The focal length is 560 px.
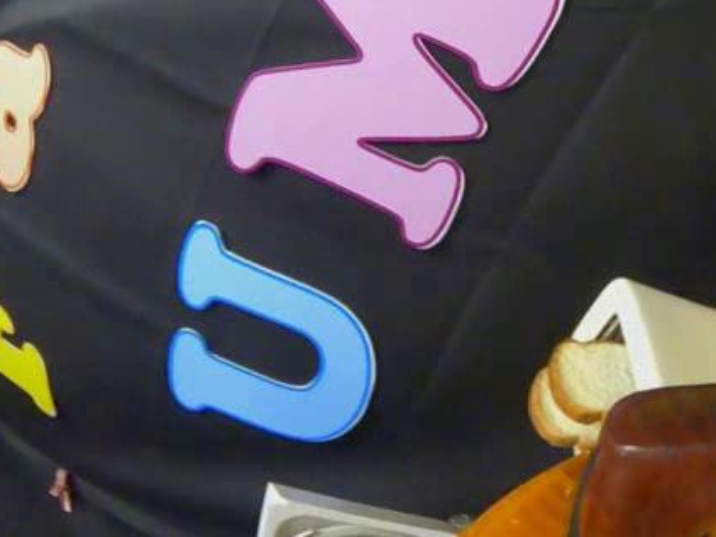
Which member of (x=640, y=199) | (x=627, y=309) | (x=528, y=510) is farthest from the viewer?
(x=640, y=199)

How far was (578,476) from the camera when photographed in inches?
4.69

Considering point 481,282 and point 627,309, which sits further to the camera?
point 481,282

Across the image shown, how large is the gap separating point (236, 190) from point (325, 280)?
17.2 centimetres

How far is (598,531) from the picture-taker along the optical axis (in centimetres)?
8.1

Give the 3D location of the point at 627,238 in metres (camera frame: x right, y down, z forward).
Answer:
(0.313, -0.039, 0.577)

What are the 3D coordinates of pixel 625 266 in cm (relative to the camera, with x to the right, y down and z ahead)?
(31.7, 0.0, 59.2)

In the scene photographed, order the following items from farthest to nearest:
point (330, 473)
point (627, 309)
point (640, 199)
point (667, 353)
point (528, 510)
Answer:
point (330, 473)
point (640, 199)
point (627, 309)
point (667, 353)
point (528, 510)

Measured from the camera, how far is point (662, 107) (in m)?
0.51

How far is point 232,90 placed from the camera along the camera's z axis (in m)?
0.64

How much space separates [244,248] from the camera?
71.8 centimetres

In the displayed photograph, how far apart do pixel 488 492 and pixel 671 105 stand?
69.5cm

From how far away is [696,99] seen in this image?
49.0cm

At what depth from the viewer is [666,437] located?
0.07 metres

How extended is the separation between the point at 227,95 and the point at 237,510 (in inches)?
30.06

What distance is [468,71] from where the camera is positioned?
0.56m

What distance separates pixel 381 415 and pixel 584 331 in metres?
0.39

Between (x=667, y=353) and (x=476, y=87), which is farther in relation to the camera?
(x=476, y=87)

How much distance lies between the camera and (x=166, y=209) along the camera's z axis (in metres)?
0.73

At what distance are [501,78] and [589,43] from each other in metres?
0.11

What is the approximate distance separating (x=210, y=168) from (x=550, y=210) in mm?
439

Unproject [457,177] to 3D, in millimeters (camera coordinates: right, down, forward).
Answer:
(112, -117, 605)
